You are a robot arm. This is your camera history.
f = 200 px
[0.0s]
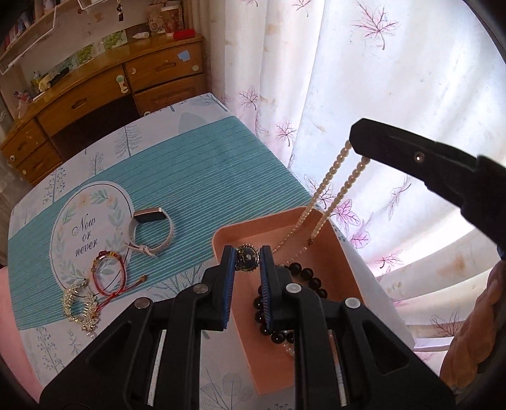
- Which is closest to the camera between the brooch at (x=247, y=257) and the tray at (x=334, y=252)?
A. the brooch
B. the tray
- A. the brooch
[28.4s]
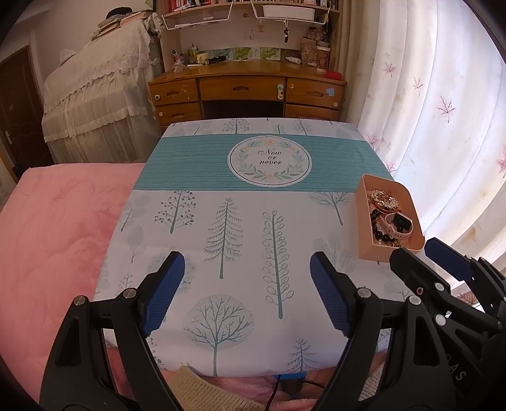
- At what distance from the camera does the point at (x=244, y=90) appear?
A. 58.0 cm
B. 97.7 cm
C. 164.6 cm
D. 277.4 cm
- B. 97.7 cm
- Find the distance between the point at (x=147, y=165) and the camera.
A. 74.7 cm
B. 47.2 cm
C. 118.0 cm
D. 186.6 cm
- B. 47.2 cm
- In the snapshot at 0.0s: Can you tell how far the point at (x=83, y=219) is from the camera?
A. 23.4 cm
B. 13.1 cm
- A. 23.4 cm
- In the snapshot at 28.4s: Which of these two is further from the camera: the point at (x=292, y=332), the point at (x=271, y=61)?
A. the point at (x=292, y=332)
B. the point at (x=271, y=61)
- B. the point at (x=271, y=61)
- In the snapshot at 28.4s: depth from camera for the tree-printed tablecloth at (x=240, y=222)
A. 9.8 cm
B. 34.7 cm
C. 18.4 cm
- B. 34.7 cm
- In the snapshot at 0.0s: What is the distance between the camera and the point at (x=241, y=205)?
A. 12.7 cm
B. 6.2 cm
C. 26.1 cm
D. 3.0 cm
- C. 26.1 cm
